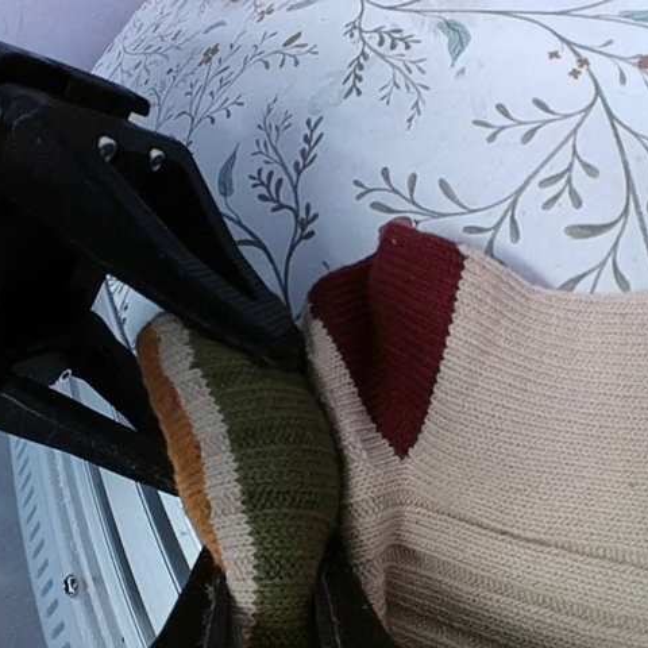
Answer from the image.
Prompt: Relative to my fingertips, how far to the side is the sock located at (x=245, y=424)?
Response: 0.5 centimeters to the left

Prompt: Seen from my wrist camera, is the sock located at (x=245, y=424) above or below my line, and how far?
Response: 3.4 centimeters up

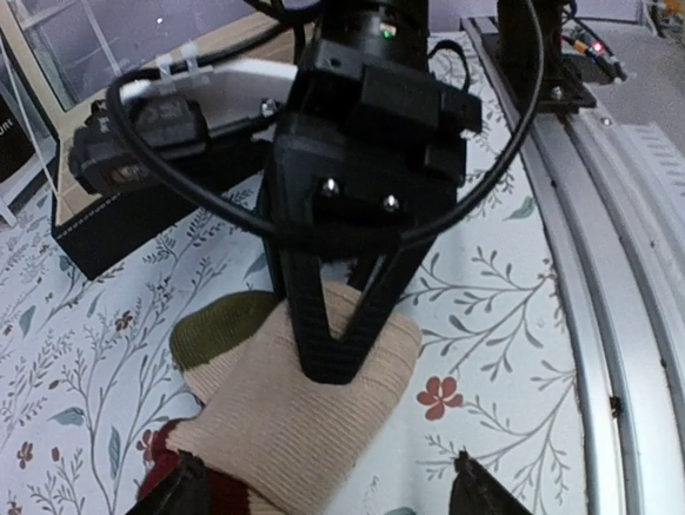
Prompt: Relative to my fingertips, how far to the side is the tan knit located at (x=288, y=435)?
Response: 1.1 centimeters to the left

